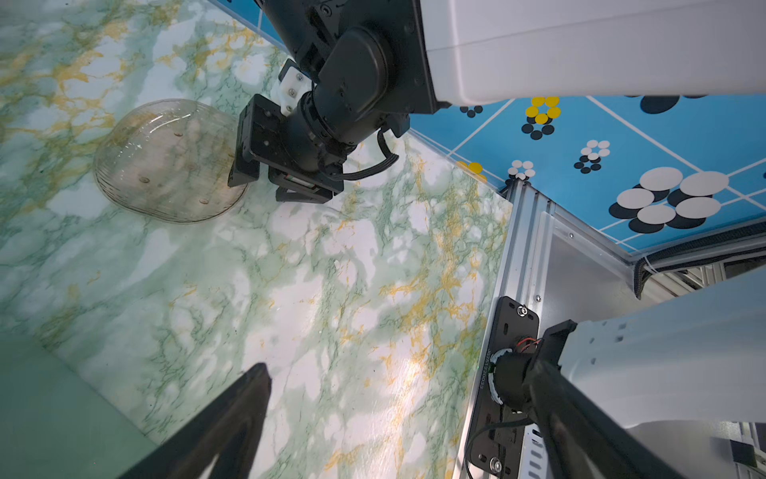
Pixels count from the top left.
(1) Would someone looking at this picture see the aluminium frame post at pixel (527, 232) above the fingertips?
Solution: Yes.
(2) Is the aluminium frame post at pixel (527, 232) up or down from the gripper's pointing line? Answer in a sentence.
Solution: In gripper coordinates, the vertical direction toward the aluminium frame post at pixel (527, 232) is down.
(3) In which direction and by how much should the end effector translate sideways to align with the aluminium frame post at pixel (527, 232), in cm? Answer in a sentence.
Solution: Centering the tool tip on the aluminium frame post at pixel (527, 232) calls for a sideways translation of 23.0 centimeters right.
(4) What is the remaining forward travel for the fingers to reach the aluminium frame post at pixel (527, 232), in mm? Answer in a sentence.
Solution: Along where the gripper points, the separation between its tips and the aluminium frame post at pixel (527, 232) is 352 millimeters.
